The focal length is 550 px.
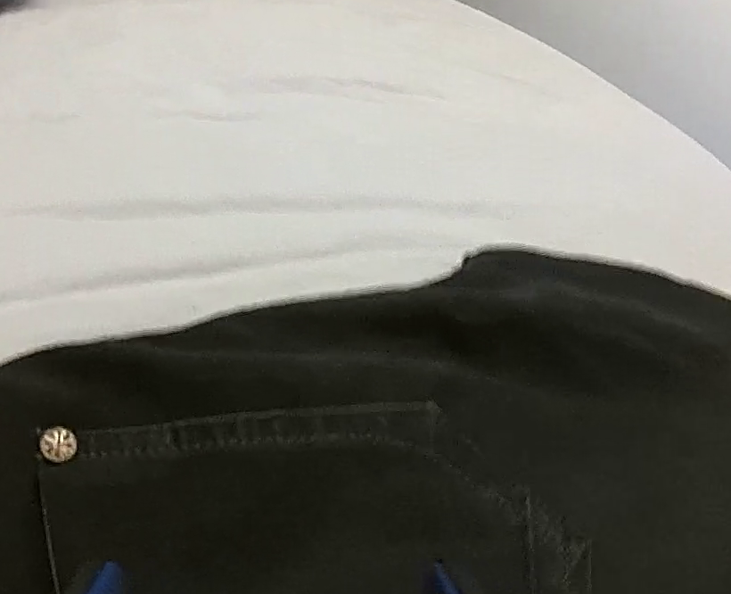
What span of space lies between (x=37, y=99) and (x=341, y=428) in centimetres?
36.5

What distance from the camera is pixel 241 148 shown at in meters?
0.32

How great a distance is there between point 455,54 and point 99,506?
65.1 cm

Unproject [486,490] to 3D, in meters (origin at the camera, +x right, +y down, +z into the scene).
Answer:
(0.037, 0.056, 0.152)

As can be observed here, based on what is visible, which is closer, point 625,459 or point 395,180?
point 625,459

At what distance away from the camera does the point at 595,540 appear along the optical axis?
0.485 ft

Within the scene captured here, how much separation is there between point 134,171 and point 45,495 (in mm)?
214

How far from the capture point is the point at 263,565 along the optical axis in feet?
0.39

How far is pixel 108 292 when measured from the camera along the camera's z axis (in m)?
0.21

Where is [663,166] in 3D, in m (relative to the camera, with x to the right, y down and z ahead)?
(0.327, -0.157, 0.522)

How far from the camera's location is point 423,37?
67.3 centimetres

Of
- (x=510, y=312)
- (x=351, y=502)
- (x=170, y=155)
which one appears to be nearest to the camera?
(x=351, y=502)

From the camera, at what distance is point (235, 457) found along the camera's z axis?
0.14m

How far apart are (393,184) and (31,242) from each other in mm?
205

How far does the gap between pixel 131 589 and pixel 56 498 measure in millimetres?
32

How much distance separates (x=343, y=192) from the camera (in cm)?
30.7

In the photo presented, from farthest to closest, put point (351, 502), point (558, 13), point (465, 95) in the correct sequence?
1. point (558, 13)
2. point (465, 95)
3. point (351, 502)

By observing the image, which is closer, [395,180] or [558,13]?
[395,180]

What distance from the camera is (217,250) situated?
0.796 ft

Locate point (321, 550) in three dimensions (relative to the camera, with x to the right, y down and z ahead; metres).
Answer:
(-0.010, 0.063, 0.125)

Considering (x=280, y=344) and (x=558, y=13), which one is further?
(x=558, y=13)

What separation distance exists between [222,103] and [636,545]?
0.37 meters

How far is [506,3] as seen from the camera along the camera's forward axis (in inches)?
77.34
